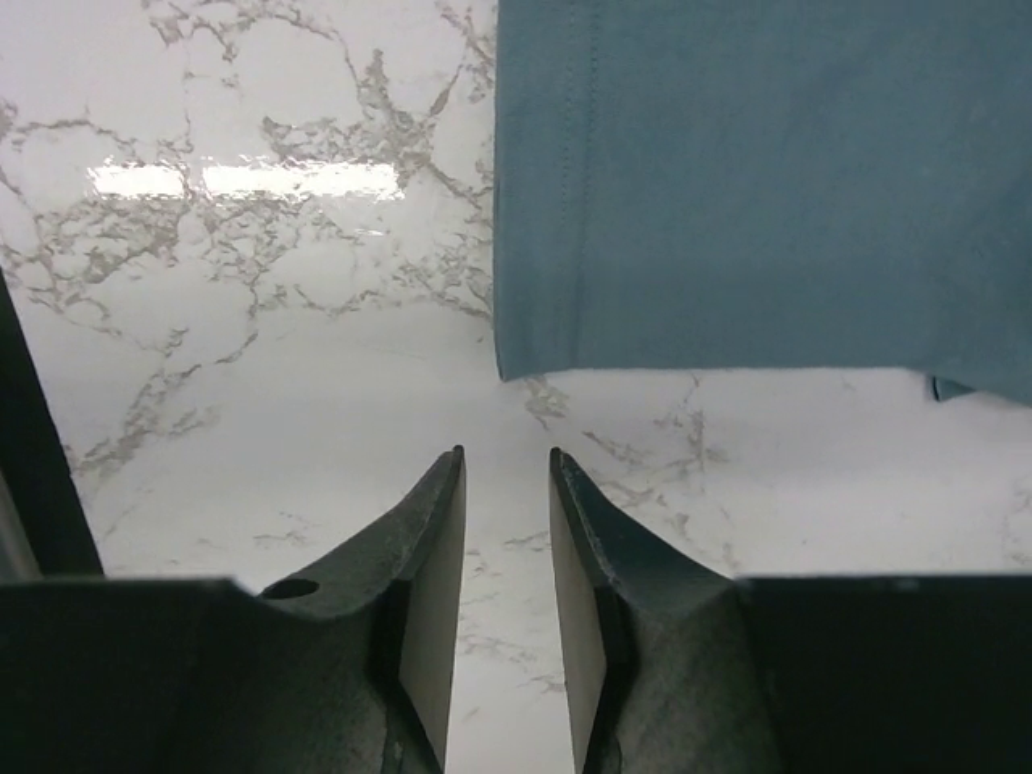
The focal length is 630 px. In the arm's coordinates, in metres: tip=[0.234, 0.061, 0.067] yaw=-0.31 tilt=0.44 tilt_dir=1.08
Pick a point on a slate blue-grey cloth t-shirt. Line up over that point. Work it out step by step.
Slate blue-grey cloth t-shirt: at (776, 184)
Spot straight below the gripper: (490, 375)
Error right in the image ~ 0.084 m
Error up in the image ~ 0.058 m
Image right, in the arm's axes = (cos(yaw), sin(yaw)) = (cos(-0.31), sin(-0.31)) = (0.952, -0.305)
Image up, in the arm's axes = (-sin(yaw), cos(yaw)) = (0.305, 0.952)
Move = error right * image right + error up * image up = 0.084 * (0.952, -0.305) + 0.058 * (0.305, 0.952) = (0.098, 0.030) m
New position = tip + move = (0.234, 0.061) + (0.098, 0.030) = (0.332, 0.091) m
Length of the move = sqrt(0.098**2 + 0.030**2) = 0.102 m
Lined up before the move (within 0.02 m)? 0.102 >= 0.02, so no
